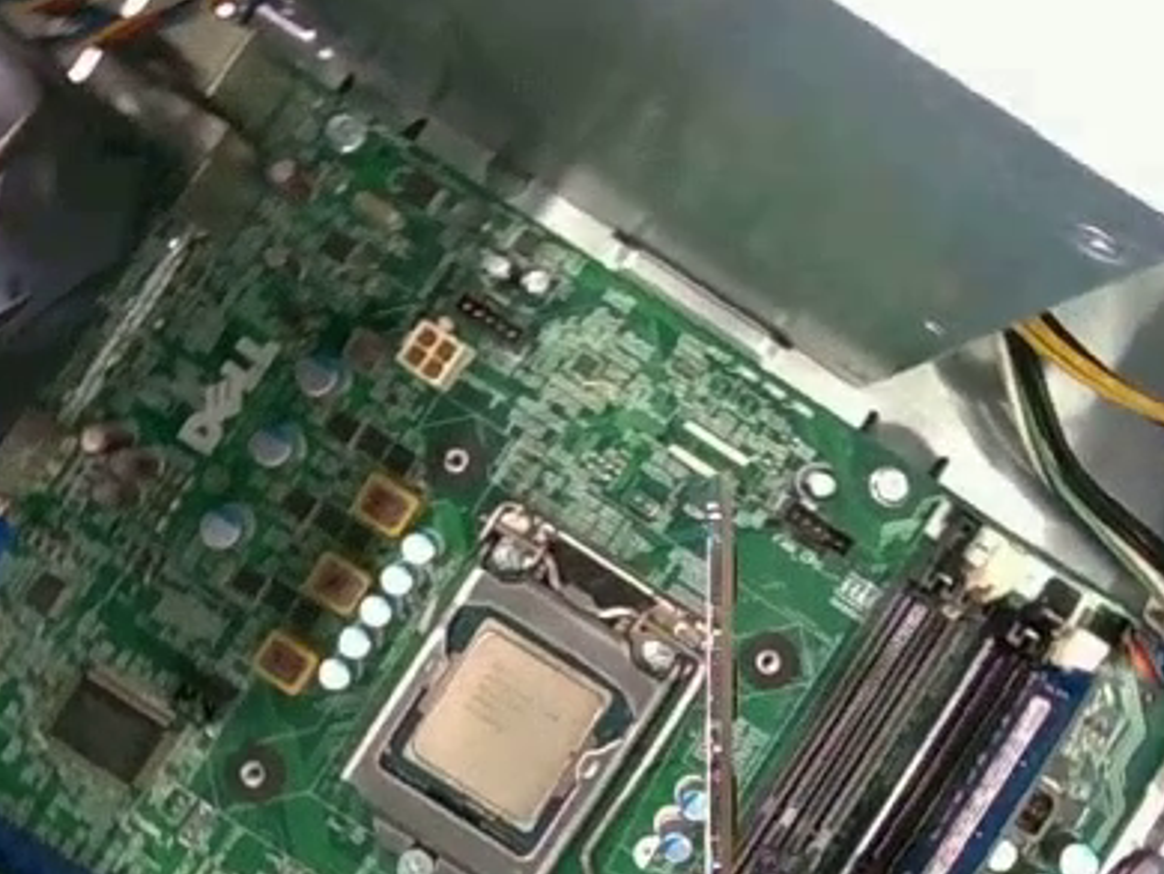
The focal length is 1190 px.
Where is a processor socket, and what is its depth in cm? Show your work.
Pixel: (523, 705)
Edge pixels: (440, 864), (613, 565)
Apparent span = √((613 - 440)² + (864 - 565)²) = 345 px
Real span ≈ 6.9 cm
Distance from the camera = focal length · real span / apparent span = 1190 · 6.9 / 345 = 23.8 cm
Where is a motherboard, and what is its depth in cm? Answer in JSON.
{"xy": [299, 747], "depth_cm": 23.9}
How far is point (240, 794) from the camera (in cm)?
23.8
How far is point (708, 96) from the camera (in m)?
0.143
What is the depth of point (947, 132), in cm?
11.2
